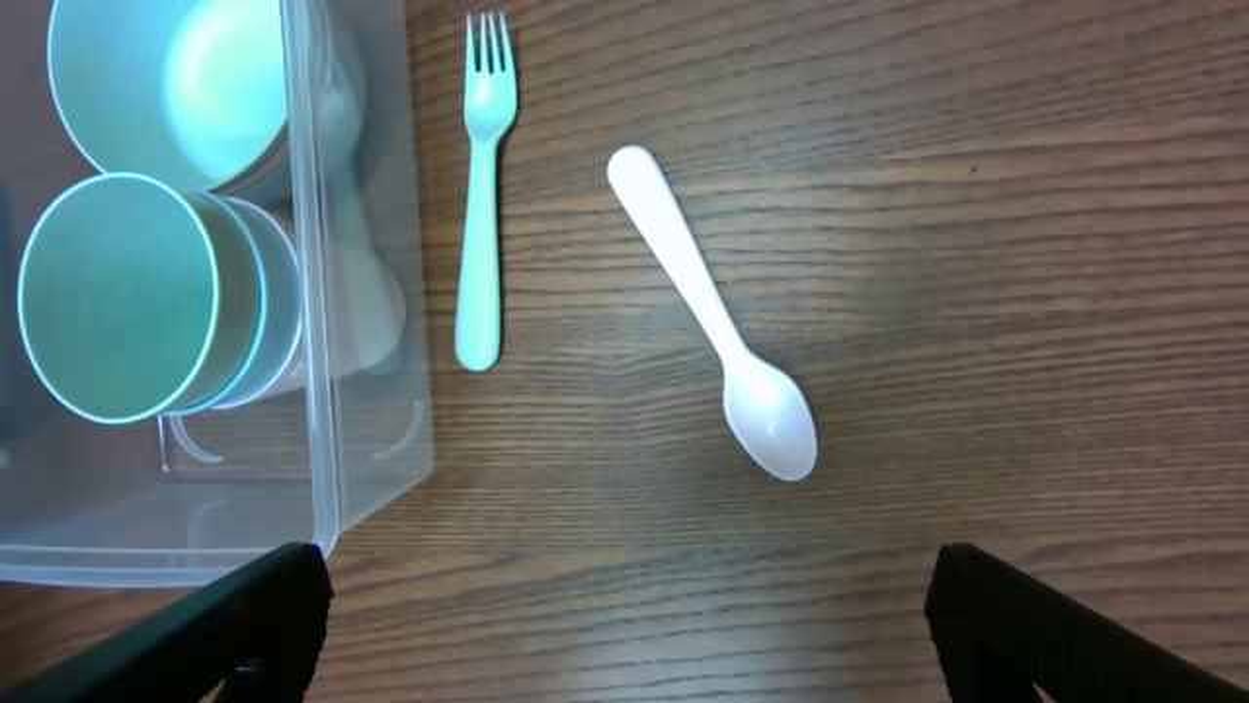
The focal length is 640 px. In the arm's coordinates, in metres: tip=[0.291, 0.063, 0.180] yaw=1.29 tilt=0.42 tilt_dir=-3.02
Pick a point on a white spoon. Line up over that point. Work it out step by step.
White spoon: pixel (765, 407)
Where the gripper would land: (694, 408)
Gap right in the picture ≈ 0.030 m
Gap up in the picture ≈ 0.003 m
Picture right, in the arm's axes = (cos(yaw), sin(yaw)) = (cos(1.29), sin(1.29)) = (0.277, 0.961)
Picture up, in the arm's axes = (-sin(yaw), cos(yaw)) = (-0.961, 0.277)
Move = gap right * picture right + gap up * picture up = 0.030 * (0.277, 0.961) + 0.003 * (-0.961, 0.277) = (0.005, 0.030) m
Goal = tip + move = (0.291, 0.063) + (0.005, 0.030) = (0.296, 0.093) m
Length of the move = sqrt(0.005^2 + 0.030^2) = 0.030 m
Lined up to begin with (within 0.02 m)? 0.030 >= 0.02, so no
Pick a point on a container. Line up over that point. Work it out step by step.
Container: pixel (106, 498)
Where the gripper would land: (694, 408)
Gap right in the picture ≈ -0.325 m
Gap up in the picture ≈ -0.063 m
Picture right, in the arm's axes = (cos(yaw), sin(yaw)) = (cos(1.29), sin(1.29)) = (0.277, 0.961)
Picture up, in the arm's axes = (-sin(yaw), cos(yaw)) = (-0.961, 0.277)
Move = gap right * picture right + gap up * picture up = -0.325 * (0.277, 0.961) + (-0.063) * (-0.961, 0.277) = (-0.029, -0.330) m
Goal = tip + move = (0.291, 0.063) + (-0.029, -0.330) = (0.262, -0.267) m
Length of the move = sqrt((-0.029)^2 + (-0.330)^2) = 0.331 m
Lined up to begin with (within 0.02 m)? 0.331 >= 0.02, so no
